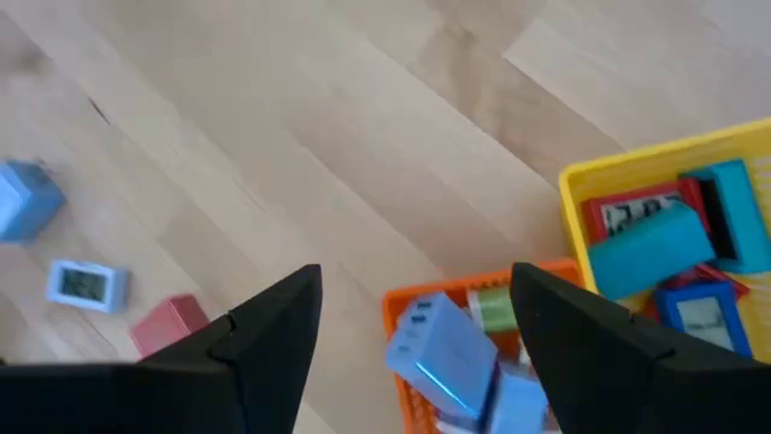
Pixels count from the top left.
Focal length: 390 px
Estimate how far the yellow bin seen at (x=611, y=175) sits to the left or right of the gripper tips. Use cm. Number only. Use signs: + is left. -> -11.6
How far apart are the jaw tips and the orange bin seen at (x=416, y=408), in cm? Number only. -> 15.3
Is the blue charger block seen at (x=663, y=246) at a distance of less than 10 cm from the tips of the gripper fingers? -> no
Looking down the gripper's axis, how far ahead of the tips is the yellow bin seen at (x=611, y=175), in cm? Number only. -> 11.5
